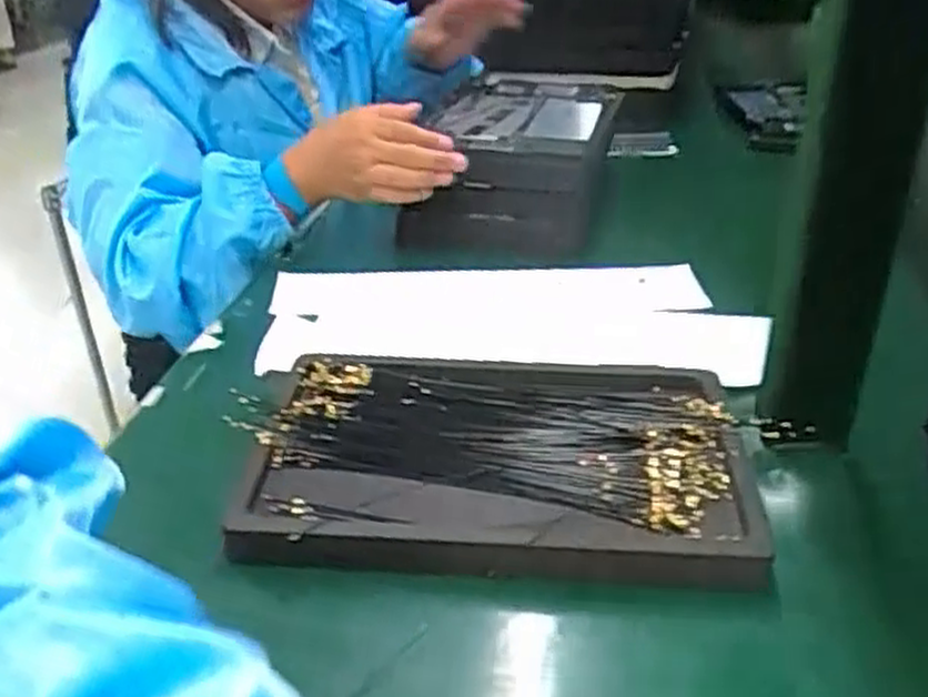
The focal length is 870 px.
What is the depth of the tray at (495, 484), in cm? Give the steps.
Opposite edges: (225, 513), (773, 542)
Physical span ≈ 28.7 cm
Span in the image = √((773 - 225)² + (542 - 513)²) = 549 px
Distance = focal length × physical span / span in the image = 870 × 28.7 / 549 = 45.5 cm
